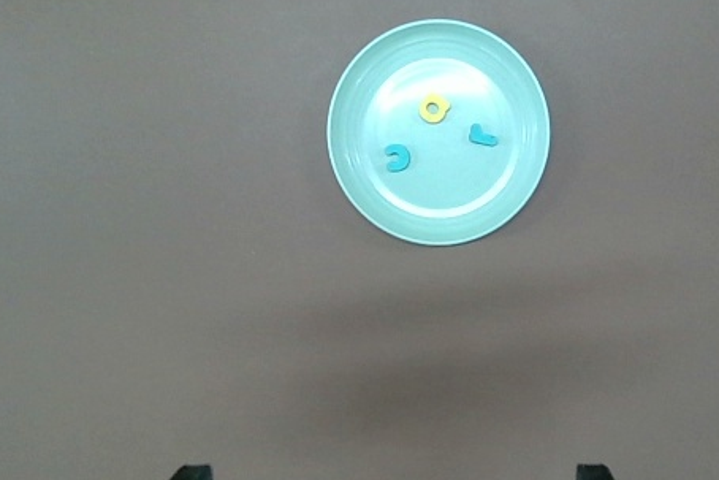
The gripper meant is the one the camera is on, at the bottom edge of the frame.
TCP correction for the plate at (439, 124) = 1.3 cm right / 13.8 cm up.
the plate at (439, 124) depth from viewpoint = 56.1 cm.
